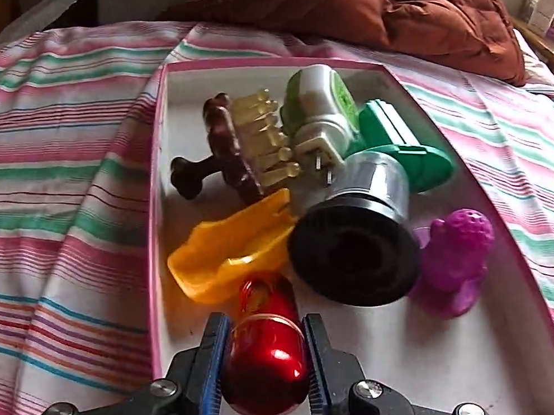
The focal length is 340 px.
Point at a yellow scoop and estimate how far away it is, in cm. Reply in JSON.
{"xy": [232, 251], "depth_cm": 14.9}
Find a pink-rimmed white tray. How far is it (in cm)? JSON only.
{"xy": [540, 318], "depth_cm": 13.5}
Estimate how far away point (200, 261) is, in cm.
14.5
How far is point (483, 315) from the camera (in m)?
0.161
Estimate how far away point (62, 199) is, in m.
0.192
